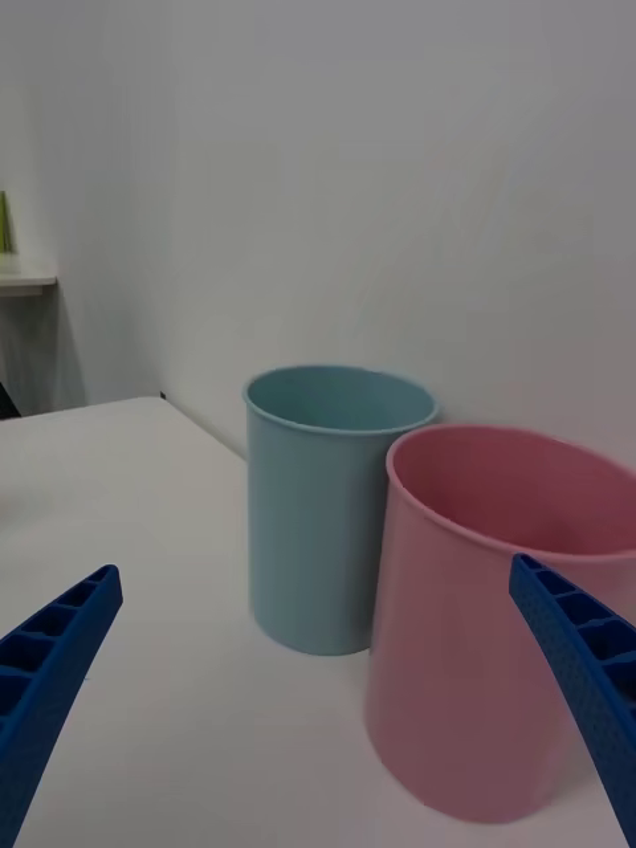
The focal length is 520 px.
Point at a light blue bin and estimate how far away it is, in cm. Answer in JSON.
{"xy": [317, 475], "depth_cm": 38.4}
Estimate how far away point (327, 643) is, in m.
0.454
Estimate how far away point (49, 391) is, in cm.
197.9
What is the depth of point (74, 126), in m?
1.144
